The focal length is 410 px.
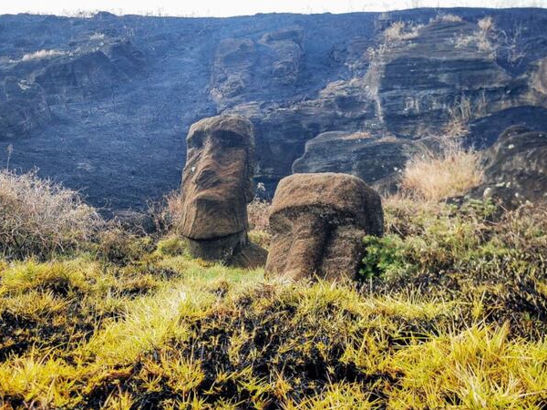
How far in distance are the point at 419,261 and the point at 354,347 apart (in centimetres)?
168

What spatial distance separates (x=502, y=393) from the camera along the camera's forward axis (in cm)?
151

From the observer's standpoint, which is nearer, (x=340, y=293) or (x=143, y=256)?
(x=340, y=293)

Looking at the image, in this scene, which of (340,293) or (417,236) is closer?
(340,293)

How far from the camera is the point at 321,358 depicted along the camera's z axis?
6.66 feet

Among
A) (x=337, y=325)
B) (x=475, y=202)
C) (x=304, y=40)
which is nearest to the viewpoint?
(x=337, y=325)

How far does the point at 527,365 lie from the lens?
1.66 meters

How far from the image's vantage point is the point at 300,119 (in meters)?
16.7

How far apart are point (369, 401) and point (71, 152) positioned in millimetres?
14287

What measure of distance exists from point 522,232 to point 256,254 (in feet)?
13.0

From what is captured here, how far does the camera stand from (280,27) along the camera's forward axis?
1063 inches

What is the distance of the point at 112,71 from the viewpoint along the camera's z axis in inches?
830

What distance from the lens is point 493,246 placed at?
3659mm

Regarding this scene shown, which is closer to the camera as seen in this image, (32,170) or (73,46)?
(32,170)

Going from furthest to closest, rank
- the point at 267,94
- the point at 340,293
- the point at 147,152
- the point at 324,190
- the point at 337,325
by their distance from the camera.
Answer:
the point at 267,94 → the point at 147,152 → the point at 324,190 → the point at 340,293 → the point at 337,325

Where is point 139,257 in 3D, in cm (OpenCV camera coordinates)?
(-188, 74, 580)

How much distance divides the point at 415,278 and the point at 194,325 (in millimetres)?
1725

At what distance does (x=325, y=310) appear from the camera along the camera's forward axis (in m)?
2.55

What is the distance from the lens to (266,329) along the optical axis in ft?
7.68

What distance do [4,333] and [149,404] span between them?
116 cm

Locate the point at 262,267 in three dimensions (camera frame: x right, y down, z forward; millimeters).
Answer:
(-167, 919, 6022)

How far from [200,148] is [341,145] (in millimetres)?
7159

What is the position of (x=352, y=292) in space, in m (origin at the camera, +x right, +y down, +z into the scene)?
(0.57, 0.62, 2.92)
